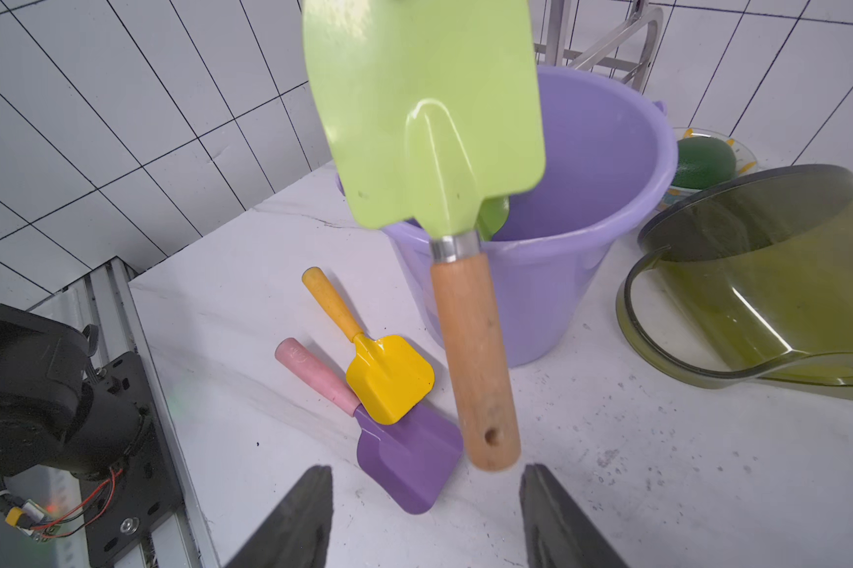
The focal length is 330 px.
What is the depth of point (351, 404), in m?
0.30
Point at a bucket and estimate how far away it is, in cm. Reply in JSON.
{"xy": [582, 115], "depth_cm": 27.5}
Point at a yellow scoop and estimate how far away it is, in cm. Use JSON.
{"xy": [389, 376], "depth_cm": 32.4}
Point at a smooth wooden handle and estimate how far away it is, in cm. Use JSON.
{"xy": [318, 284], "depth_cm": 37.5}
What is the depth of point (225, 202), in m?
0.57
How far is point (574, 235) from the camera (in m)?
0.17
